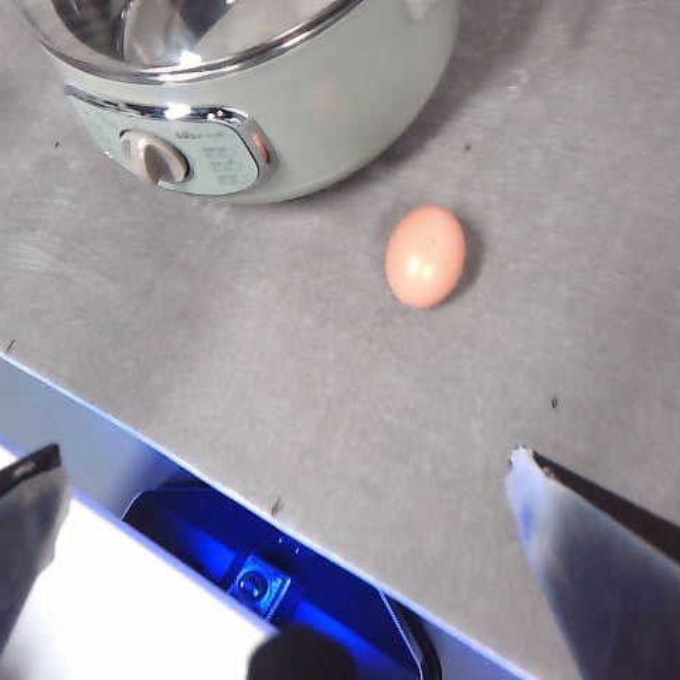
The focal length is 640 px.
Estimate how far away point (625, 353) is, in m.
0.34
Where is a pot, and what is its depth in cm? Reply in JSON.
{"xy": [308, 99], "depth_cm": 31.7}
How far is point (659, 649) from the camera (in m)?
0.09
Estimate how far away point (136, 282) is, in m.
0.43
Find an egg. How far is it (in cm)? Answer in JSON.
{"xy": [424, 257], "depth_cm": 34.7}
